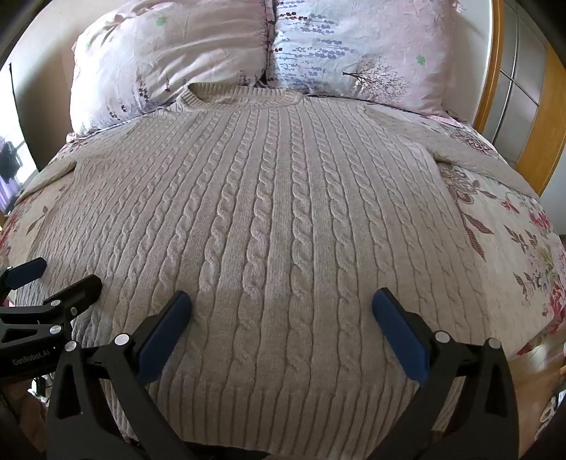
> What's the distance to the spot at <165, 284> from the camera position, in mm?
135 millimetres
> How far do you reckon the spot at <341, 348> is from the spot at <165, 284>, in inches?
4.9 inches
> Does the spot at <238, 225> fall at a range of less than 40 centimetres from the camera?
Yes
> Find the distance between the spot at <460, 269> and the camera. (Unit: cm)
13.8 centimetres
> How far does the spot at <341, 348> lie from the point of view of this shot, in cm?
11.2 centimetres
